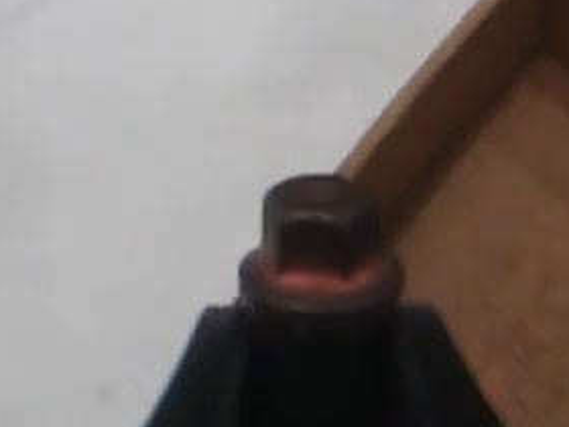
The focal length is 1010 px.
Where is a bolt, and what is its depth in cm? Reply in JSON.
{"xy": [318, 230], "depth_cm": 10.8}
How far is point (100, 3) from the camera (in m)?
0.329
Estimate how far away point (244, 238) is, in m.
0.282
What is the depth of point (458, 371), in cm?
10.3
